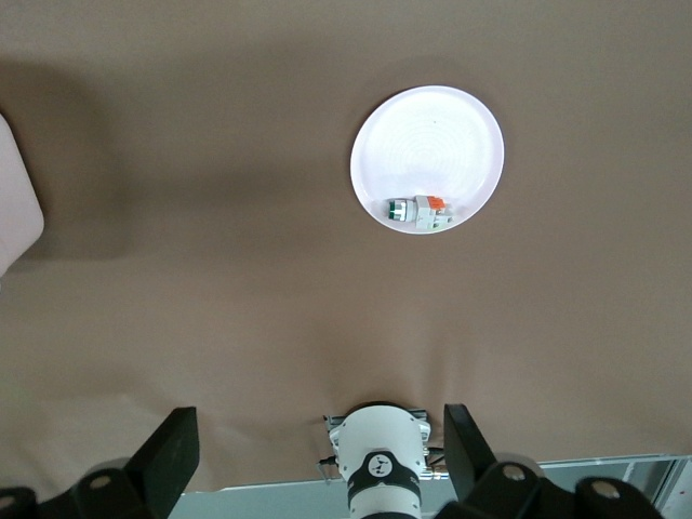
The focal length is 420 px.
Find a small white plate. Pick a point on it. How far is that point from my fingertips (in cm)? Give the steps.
Where the fingertips would meet: at (320, 413), depth ≈ 16.4 cm
Small white plate: at (430, 141), depth ≈ 50.4 cm
Forward = object depth - fingertip depth = 50.4 - 16.4 = 34.0 cm
Right of the fingertips ≈ 11.0 cm
Down from the fingertips ≈ -20.5 cm
Straight-line distance = √(forward² + right² + down²) = √(34.0² + 11.0² + (-20.5)²) = 41.2 cm
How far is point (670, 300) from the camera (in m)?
0.64
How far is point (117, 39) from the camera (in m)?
0.45
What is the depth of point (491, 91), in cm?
47.7
